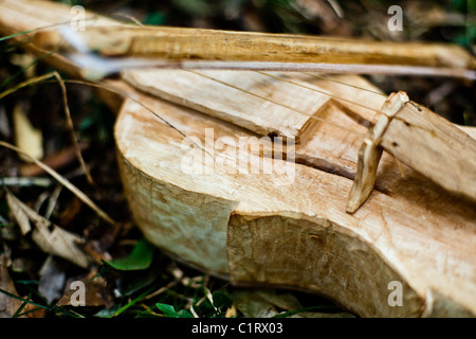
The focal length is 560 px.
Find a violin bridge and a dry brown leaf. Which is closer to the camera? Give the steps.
Violin bridge: pixel (372, 152), depth ≈ 21.7 cm
Dry brown leaf: pixel (49, 233), depth ≈ 28.5 cm
Comparison: 21.7 < 28.5
Closer to the camera: violin bridge
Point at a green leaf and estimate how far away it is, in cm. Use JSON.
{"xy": [135, 257], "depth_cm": 28.2}
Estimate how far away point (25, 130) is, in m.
0.350
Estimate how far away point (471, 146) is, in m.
0.227
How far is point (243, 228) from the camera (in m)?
0.237
